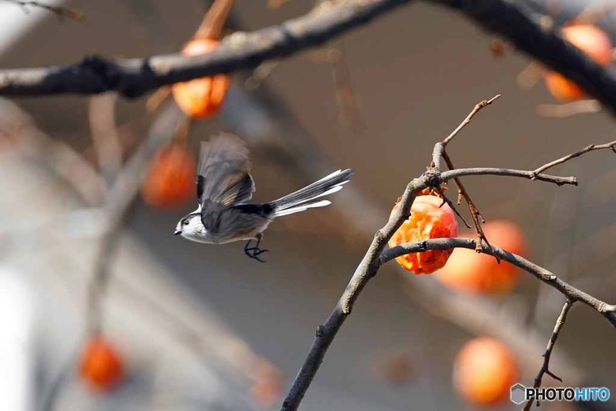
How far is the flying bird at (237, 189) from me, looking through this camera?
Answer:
0.52 metres
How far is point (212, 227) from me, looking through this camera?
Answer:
0.49 metres
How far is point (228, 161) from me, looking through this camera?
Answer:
0.51 metres
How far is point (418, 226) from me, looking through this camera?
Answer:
0.64 metres
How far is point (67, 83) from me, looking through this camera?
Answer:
0.76 metres
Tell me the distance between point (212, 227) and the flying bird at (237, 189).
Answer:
0.04 metres
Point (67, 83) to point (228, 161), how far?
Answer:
0.35 metres
